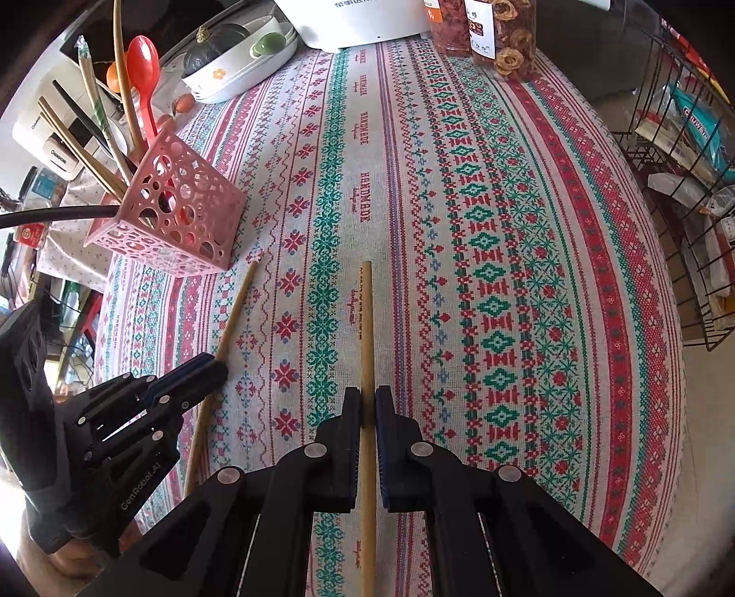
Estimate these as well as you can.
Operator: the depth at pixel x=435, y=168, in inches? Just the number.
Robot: 6.1
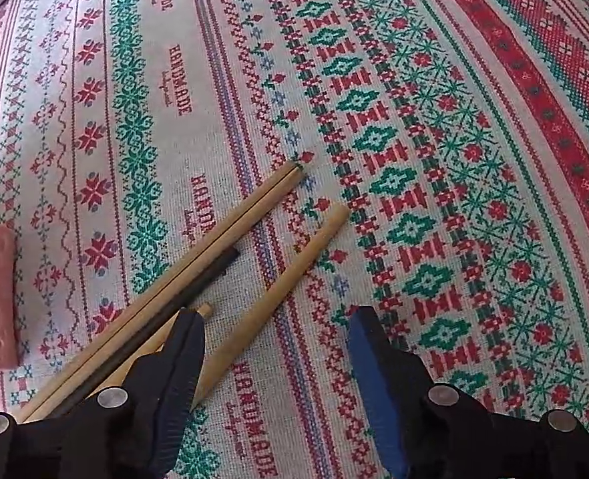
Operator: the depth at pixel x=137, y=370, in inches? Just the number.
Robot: 3.5
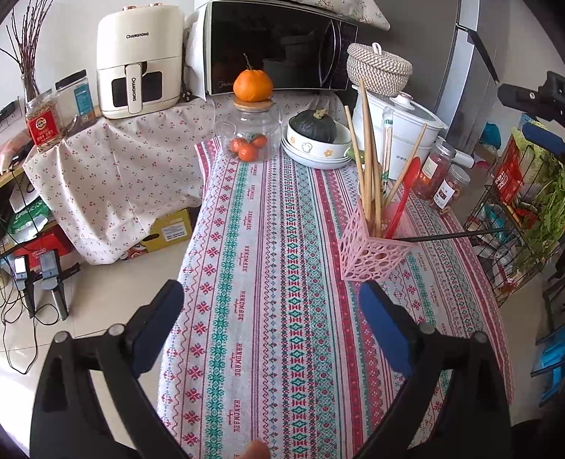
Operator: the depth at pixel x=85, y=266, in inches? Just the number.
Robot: 21.0
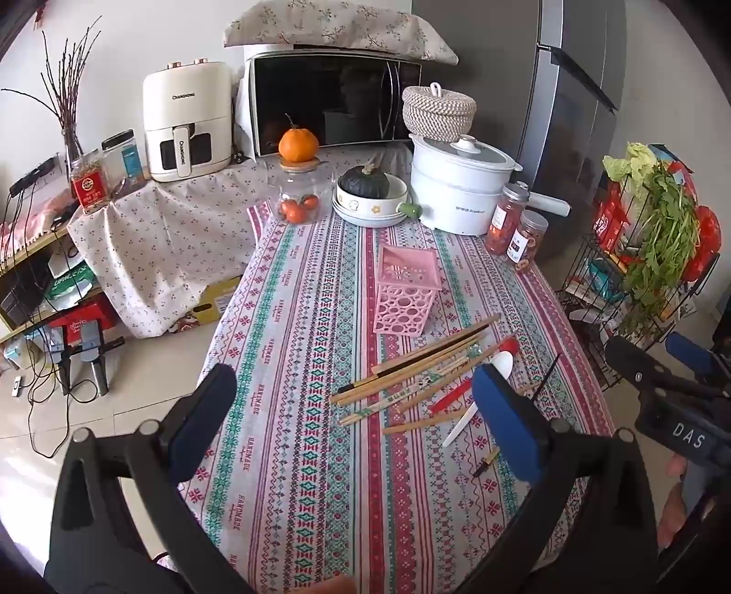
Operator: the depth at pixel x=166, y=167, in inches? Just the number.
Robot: 20.2
